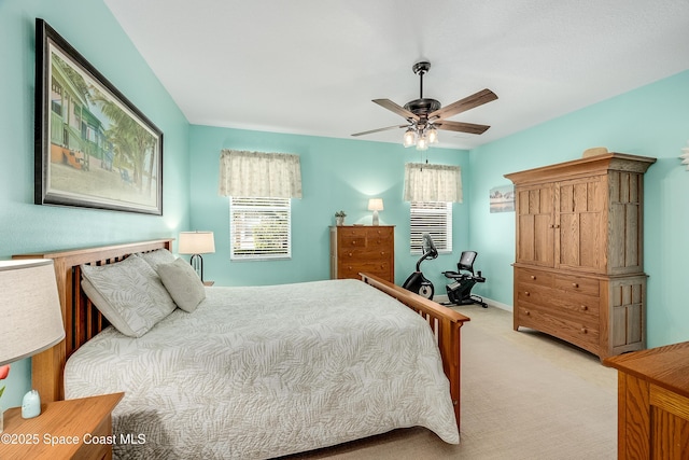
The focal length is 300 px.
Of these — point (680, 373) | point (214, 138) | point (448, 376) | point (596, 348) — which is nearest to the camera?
point (680, 373)

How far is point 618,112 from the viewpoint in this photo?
327 cm

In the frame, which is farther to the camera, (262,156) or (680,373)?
(262,156)

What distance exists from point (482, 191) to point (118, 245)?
519cm

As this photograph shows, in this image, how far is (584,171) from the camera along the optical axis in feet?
10.2

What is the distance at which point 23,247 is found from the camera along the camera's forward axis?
1262mm

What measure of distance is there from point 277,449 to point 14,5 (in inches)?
93.4

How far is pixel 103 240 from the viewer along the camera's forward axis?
1.93 metres

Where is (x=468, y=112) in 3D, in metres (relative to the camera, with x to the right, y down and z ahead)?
(1.58, -1.49, 3.74)

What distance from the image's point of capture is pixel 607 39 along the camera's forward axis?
226cm

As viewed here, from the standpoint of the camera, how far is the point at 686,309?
9.12 feet

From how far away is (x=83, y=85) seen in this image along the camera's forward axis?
5.40 feet

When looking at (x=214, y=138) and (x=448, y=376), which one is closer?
(x=448, y=376)

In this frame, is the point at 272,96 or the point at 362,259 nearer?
the point at 272,96

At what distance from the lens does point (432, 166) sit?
5238 mm

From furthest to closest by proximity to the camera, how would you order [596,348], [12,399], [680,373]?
1. [596,348]
2. [12,399]
3. [680,373]

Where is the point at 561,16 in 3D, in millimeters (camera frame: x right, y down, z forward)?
(1490, -1464, 2027)

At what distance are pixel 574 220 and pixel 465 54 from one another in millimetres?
2150

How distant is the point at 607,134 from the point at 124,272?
483cm

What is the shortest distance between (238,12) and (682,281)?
4.47 metres

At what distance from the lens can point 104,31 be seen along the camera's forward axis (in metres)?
1.94

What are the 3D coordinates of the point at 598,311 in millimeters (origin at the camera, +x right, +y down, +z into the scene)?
(2537, 819, 2953)

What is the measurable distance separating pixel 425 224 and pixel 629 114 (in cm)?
294
